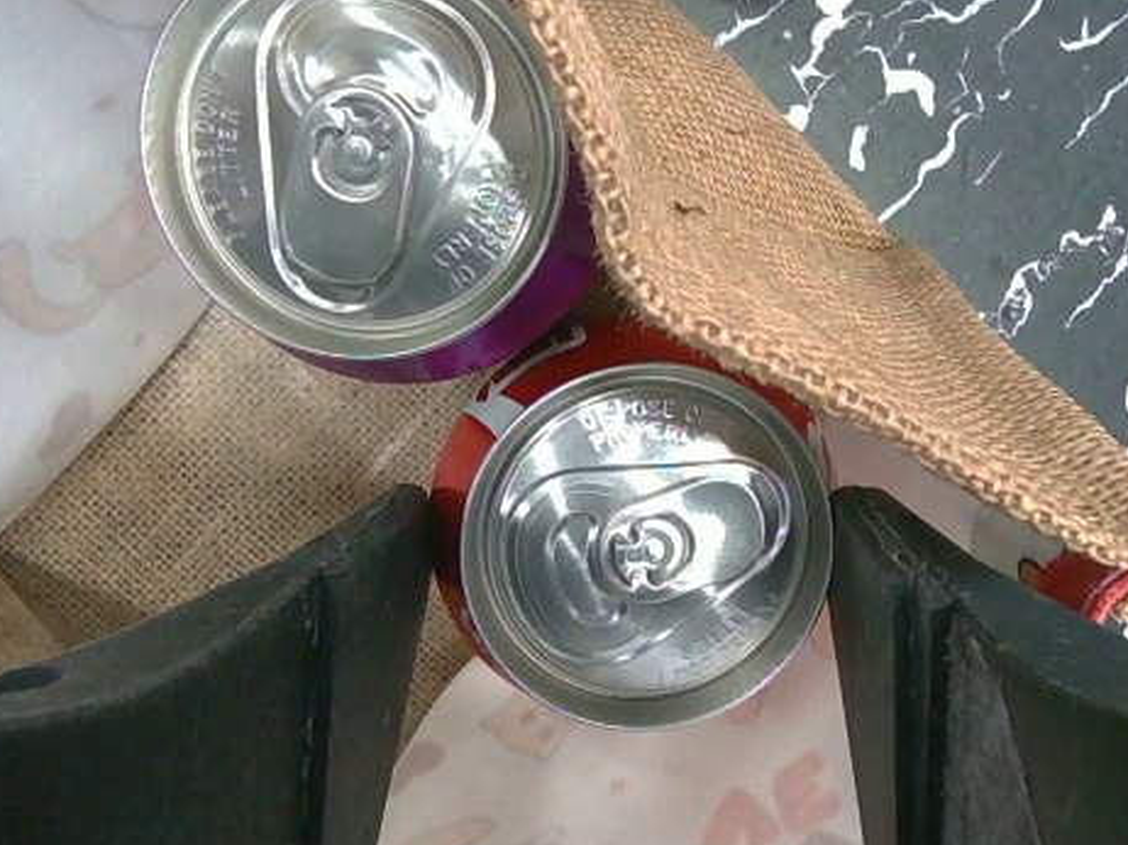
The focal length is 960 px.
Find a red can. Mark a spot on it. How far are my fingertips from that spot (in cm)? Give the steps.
Where the fingertips would meet: at (635, 503), depth: about 14.9 cm
Red can: at (628, 494), depth: about 13.5 cm
Forward = object depth - fingertip depth = 13.5 - 14.9 = -1.4 cm
Right of the fingertips: about 0.0 cm
Down from the fingertips: about -0.3 cm
Total distance = sqrt(forward^2 + right^2 + down^2) = sqrt((-1.4)^2 + 0.0^2 + (-0.3)^2) = 1.4 cm
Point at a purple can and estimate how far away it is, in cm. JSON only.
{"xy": [362, 172], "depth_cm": 12.2}
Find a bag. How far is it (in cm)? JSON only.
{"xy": [277, 457], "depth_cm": 23.9}
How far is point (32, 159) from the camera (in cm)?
14.2
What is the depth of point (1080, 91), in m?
0.25
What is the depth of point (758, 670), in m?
0.14
